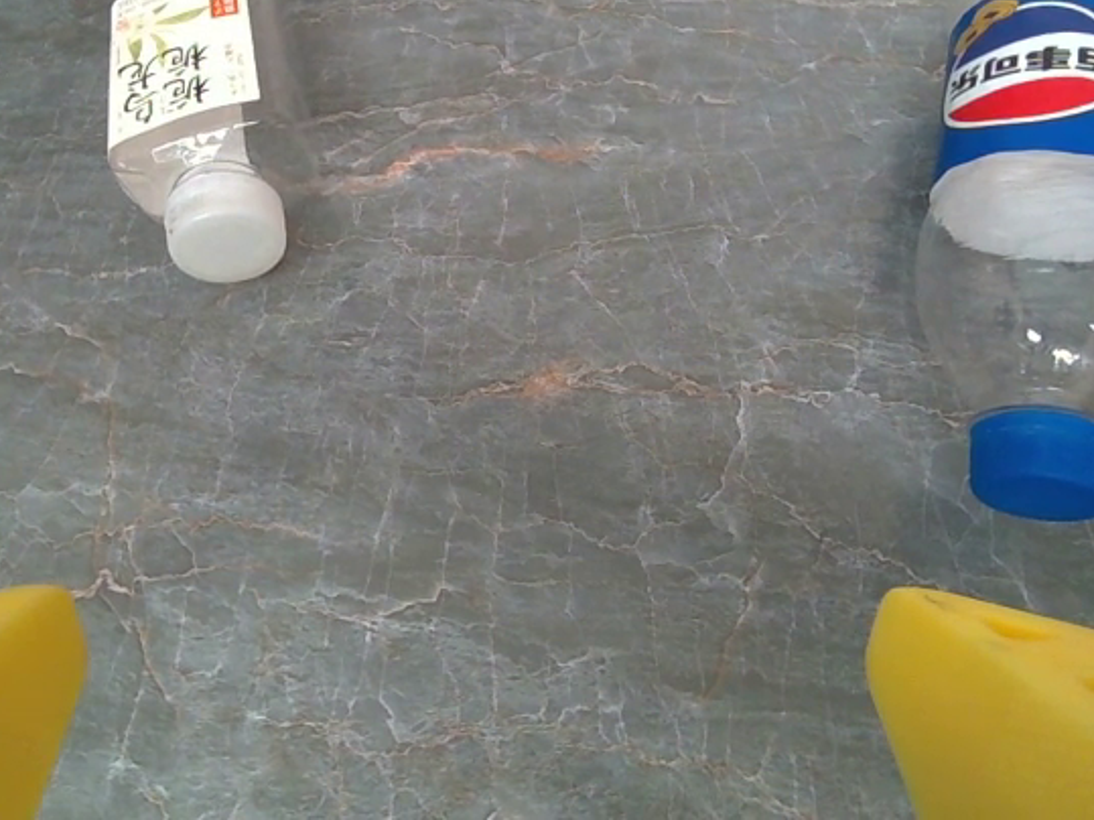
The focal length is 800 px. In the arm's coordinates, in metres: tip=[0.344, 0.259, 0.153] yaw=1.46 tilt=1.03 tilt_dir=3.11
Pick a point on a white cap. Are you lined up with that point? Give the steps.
White cap: at (226, 224)
Spot straight below the gripper: (545, 735)
Offset right in the image ≈ -0.096 m
Offset up in the image ≈ 0.149 m
Image right, in the arm's axes = (cos(yaw), sin(yaw)) = (cos(1.46), sin(1.46)) = (0.111, 0.994)
Image up, in the arm's axes = (-sin(yaw), cos(yaw)) = (-0.994, 0.111)
Move = offset right · image right + offset up · image up = -0.096 · (0.111, 0.994) + 0.149 · (-0.994, 0.111) = (-0.159, -0.079) m
Goal = tip + move = (0.344, 0.259) + (-0.159, -0.079) = (0.185, 0.180) m
Distance to move = √((-0.159)² + (-0.079)²) = 0.178 m
Lined up (within 0.02 m)? 0.178 ≥ 0.02, so no
